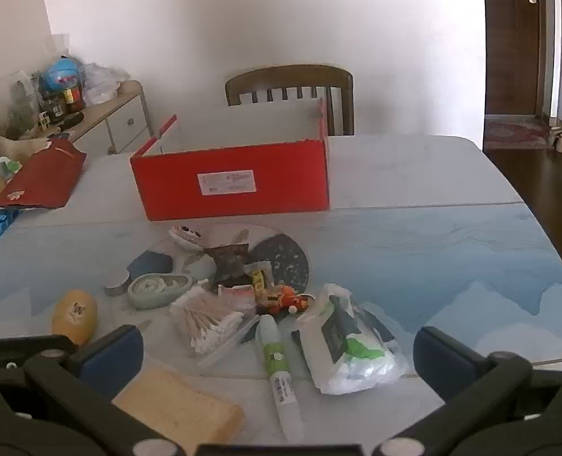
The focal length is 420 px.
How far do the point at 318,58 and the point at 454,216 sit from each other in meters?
1.026

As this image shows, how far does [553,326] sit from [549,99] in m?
3.064

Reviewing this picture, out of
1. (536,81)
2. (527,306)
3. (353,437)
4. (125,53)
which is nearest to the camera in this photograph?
(353,437)

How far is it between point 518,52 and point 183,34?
8.344 ft

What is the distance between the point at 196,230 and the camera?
1.932ft

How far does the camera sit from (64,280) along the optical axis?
0.523 metres

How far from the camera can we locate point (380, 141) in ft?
2.555

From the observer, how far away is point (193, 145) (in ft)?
2.536

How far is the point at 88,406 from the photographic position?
0.213 ft

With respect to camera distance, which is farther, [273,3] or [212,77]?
[212,77]

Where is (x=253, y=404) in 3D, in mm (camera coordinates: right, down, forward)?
(-24, 150, 334)

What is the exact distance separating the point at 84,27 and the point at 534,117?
3.107 meters

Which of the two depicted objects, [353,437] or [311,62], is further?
[311,62]

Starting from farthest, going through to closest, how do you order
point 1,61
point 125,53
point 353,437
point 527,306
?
1. point 125,53
2. point 1,61
3. point 527,306
4. point 353,437

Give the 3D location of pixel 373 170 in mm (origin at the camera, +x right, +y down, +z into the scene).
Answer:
(154, -96, 679)

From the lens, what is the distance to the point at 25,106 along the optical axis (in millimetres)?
1135

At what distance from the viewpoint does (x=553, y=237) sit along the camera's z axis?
165.8 centimetres

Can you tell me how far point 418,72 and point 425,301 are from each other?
3.888 ft

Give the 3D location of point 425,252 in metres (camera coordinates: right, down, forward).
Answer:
(0.172, 0.029, 0.477)

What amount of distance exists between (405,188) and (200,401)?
0.442 meters

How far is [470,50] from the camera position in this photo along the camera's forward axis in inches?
50.37

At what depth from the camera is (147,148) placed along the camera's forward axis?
624 mm

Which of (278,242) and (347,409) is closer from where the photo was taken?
(347,409)
